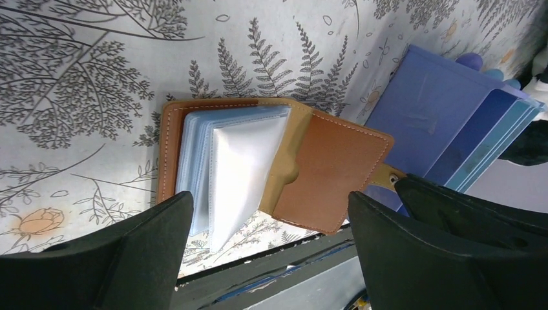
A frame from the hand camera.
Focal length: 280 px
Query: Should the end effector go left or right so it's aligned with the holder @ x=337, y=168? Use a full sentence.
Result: Measured against the claw, the holder @ x=337, y=168 lies right.
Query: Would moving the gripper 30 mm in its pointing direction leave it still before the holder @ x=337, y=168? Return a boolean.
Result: True
